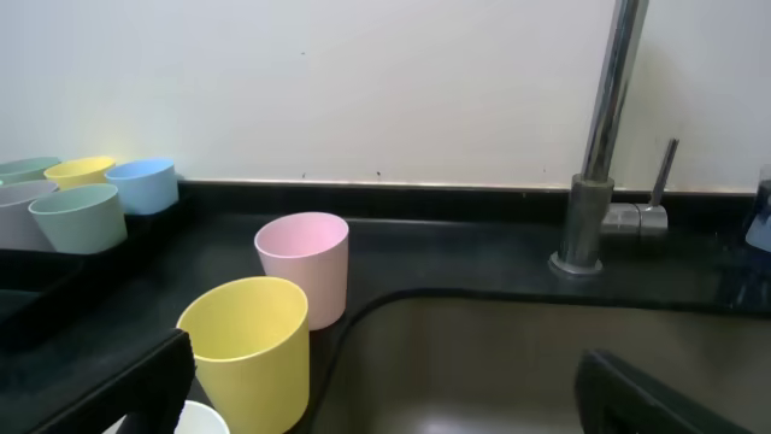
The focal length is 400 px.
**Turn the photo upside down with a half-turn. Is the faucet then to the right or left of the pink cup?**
Left.

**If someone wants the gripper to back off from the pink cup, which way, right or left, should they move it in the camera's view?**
Right.

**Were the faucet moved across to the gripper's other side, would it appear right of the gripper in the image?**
No.

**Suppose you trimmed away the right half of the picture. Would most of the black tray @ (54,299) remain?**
Yes.

